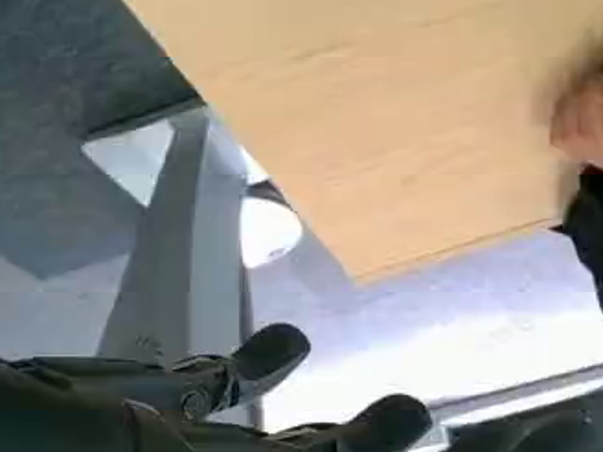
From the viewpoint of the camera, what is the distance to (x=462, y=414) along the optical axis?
3482mm

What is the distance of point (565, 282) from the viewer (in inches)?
97.78

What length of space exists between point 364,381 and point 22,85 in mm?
1892

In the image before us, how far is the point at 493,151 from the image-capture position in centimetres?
58.9

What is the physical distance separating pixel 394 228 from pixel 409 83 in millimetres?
181

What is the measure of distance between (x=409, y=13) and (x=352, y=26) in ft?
0.11

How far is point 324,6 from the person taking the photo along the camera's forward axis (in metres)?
0.45

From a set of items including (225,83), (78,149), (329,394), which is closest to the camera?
(225,83)

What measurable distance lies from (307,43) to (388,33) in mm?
48

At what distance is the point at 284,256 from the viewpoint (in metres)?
2.17

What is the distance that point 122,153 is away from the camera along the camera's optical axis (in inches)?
65.41

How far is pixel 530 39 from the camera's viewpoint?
0.49m

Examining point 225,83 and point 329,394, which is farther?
point 329,394

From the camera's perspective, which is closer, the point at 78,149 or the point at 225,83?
the point at 225,83

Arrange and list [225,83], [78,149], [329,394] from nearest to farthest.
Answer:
1. [225,83]
2. [78,149]
3. [329,394]

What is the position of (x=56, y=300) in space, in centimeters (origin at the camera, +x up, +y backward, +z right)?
(-20.3, -223.0, -65.6)

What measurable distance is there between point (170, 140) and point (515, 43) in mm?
1213

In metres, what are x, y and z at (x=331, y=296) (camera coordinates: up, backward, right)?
(-0.215, -2.414, 0.098)

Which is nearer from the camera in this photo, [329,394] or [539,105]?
[539,105]

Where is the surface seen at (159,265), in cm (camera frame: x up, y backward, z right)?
(-7.1, -146.2, -25.0)

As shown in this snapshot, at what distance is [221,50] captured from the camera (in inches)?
18.51

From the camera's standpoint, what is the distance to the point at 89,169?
1.74 metres

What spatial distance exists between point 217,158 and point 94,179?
317 mm
